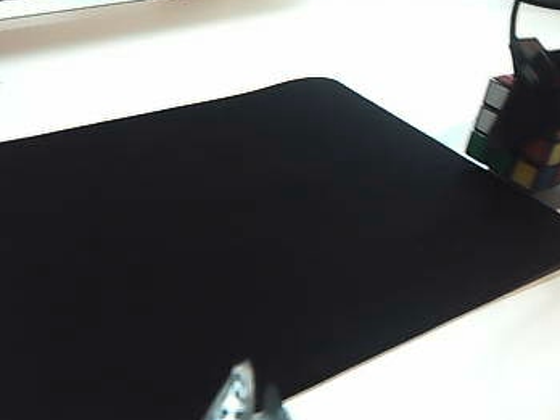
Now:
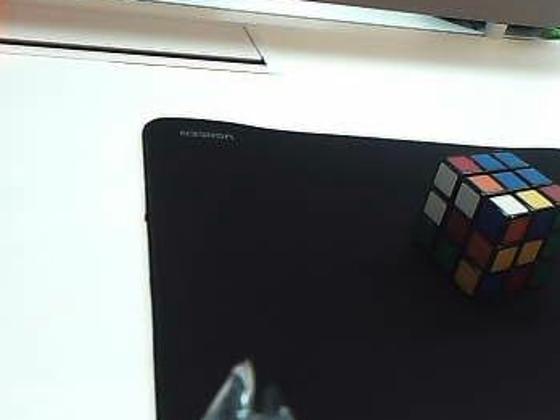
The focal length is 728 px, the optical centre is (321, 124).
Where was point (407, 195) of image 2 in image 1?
[155, 166]
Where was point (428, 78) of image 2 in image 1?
[164, 44]
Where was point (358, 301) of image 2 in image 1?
[113, 287]
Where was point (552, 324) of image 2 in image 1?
[310, 241]
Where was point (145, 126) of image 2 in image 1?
out of view
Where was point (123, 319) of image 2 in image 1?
out of view
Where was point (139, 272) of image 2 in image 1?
out of view
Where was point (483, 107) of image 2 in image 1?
[223, 58]
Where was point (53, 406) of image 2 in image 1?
out of view
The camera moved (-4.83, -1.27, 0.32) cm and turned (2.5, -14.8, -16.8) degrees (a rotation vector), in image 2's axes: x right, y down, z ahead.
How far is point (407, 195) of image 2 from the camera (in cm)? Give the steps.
Same point in image 1: (155, 166)
Lens distortion: small
With the camera's turn undone = (155, 166) rotated by (-2.5, 14.8, 16.8) degrees = (334, 175)
Disparity in x = 334 − 407 = -73 px
Pixels from centre = 334 − 321 = 13 px
Depth = (focal length × move right − pixels from centre × move ahead) / disparity = (728 × (-4.83) − 13 × 0.32) / (-73) = (-3516.24 − 4.16) / (-73) = -3520.4 / (-73) = 48.2 cm
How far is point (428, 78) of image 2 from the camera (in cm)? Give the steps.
Same point in image 1: (164, 44)
Lens distortion: small
With the camera's turn undone = (164, 44) rotated by (-2.5, 14.8, 16.8) degrees = (377, 63)
Disparity in x = 377 − 428 = -51 px
Pixels from centre = 377 − 321 = 56 px
Depth = (focal length × move right − pixels from centre × move ahead) / disparity = (728 × (-4.83) − 56 × 0.32) / (-51) = (-3516.24 − 17.92) / (-51) = -3534.16 / (-51) = 69.3 cm
